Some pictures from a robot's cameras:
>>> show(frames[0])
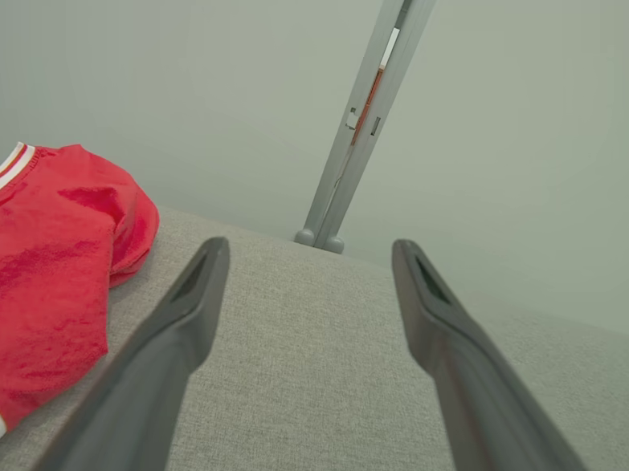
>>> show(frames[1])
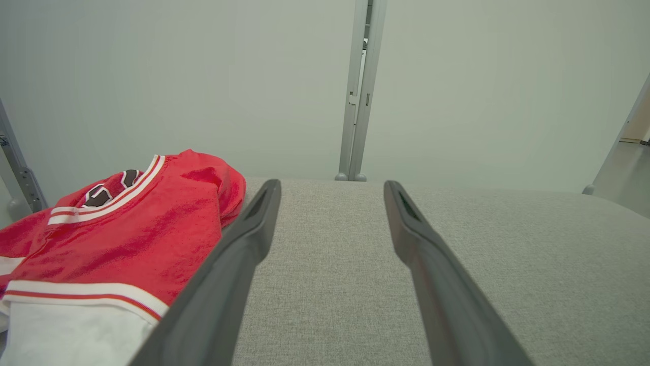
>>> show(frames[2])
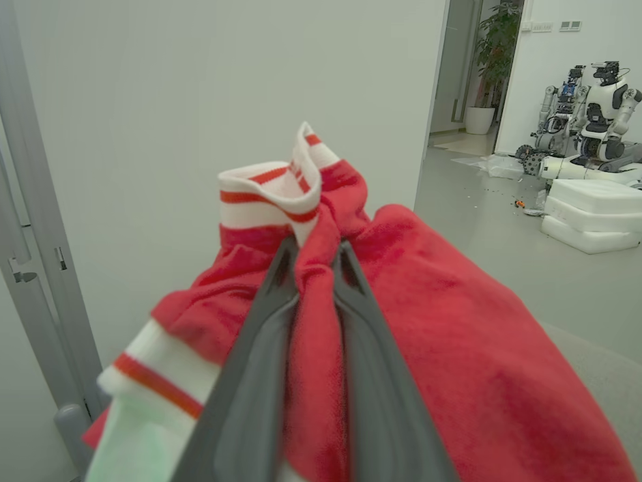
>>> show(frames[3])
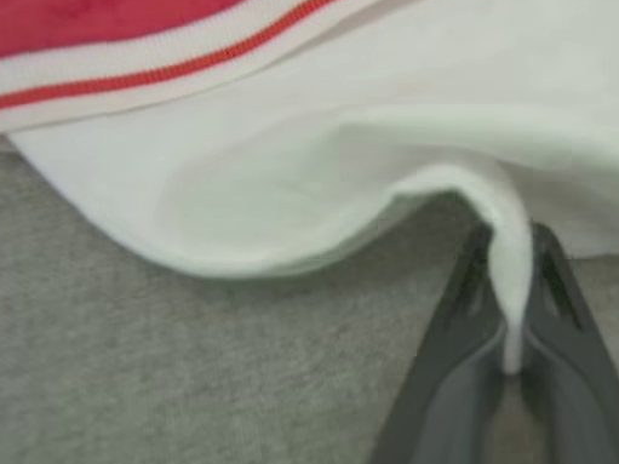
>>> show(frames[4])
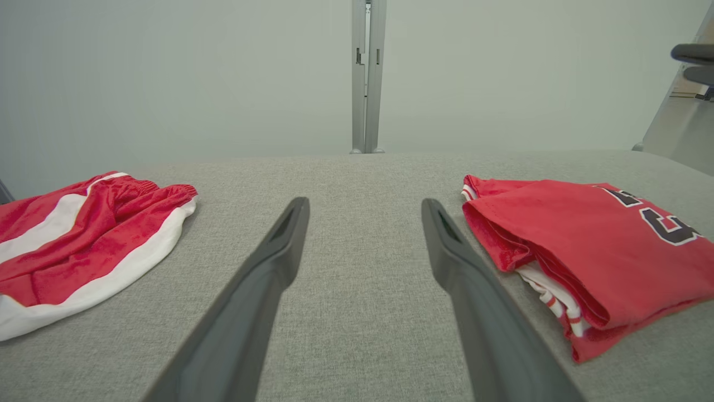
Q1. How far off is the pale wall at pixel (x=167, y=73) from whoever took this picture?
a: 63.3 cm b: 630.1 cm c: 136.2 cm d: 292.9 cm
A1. a

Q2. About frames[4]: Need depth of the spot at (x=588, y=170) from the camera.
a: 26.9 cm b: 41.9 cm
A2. b

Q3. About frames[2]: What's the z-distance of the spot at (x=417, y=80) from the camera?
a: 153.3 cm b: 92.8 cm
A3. b

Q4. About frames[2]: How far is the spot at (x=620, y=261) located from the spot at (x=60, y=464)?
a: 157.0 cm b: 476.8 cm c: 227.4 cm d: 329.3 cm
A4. c

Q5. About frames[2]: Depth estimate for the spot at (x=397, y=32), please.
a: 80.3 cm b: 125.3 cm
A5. a

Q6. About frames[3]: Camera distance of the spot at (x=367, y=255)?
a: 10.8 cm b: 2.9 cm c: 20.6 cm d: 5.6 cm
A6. a

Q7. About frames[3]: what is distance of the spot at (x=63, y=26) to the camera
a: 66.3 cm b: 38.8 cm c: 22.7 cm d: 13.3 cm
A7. d

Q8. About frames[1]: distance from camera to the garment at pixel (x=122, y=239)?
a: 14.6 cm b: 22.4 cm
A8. b

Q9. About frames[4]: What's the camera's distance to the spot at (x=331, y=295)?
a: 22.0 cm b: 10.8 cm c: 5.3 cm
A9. a

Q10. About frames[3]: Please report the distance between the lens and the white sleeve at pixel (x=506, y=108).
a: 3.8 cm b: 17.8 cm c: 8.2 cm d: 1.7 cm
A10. c

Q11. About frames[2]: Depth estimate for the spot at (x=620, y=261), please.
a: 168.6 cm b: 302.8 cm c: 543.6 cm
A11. a

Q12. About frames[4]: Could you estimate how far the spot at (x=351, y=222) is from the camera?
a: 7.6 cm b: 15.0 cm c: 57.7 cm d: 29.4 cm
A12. d

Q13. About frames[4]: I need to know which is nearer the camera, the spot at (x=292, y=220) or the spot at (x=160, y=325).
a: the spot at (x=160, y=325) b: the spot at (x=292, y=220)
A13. b

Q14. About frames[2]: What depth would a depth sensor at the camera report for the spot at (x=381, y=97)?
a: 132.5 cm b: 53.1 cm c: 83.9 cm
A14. c

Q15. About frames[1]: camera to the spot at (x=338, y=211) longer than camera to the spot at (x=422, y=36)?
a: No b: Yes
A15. a

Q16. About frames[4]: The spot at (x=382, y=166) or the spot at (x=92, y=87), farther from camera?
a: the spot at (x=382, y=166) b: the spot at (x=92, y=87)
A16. b

